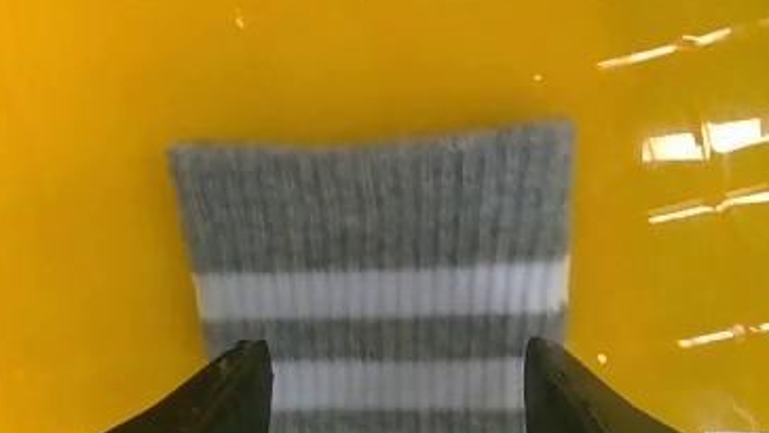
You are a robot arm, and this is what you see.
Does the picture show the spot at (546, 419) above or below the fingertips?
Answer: below
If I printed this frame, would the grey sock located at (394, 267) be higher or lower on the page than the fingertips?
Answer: higher
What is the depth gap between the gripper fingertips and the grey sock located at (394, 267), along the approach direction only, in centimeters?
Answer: 1.6 cm
